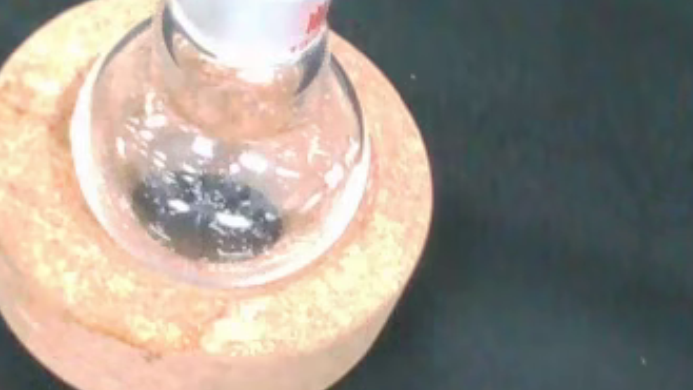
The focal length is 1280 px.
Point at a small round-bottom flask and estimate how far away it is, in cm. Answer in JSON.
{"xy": [220, 140], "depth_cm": 21.2}
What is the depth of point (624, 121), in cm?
30.7
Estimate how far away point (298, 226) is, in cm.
22.4
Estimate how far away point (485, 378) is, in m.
0.263
